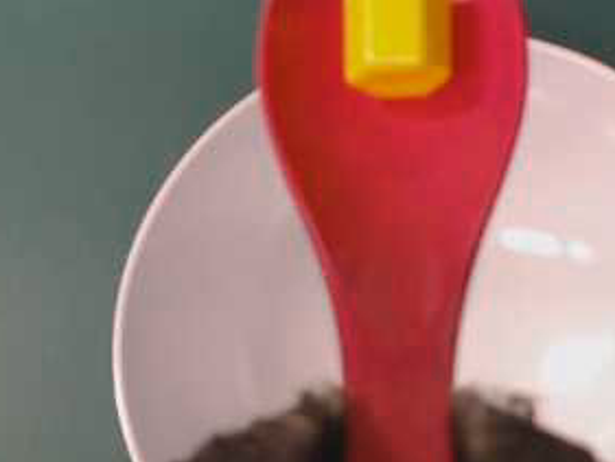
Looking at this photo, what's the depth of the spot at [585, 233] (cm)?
around 37.0 centimeters

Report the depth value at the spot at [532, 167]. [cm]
around 37.2 centimeters

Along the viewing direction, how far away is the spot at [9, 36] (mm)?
around 445 millimeters

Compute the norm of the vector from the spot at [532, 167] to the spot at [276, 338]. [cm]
around 8.0 centimeters

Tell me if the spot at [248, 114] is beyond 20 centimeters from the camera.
yes

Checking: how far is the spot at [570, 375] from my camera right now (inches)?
around 14.4 inches

